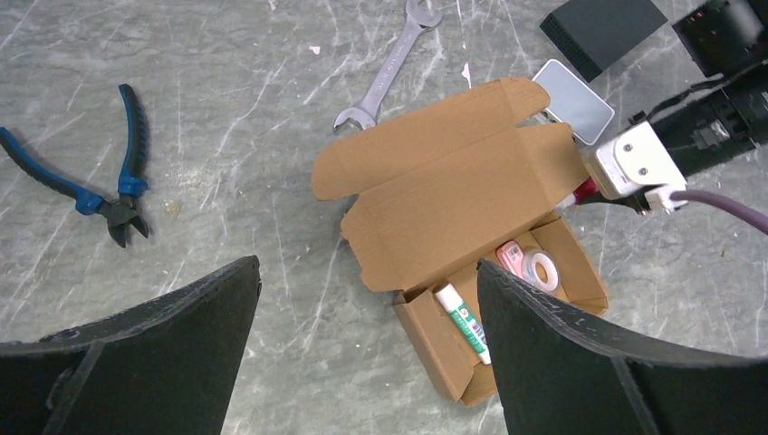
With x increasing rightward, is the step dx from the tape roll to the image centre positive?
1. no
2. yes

1

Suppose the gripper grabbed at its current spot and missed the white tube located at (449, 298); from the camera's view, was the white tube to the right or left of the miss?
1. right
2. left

1

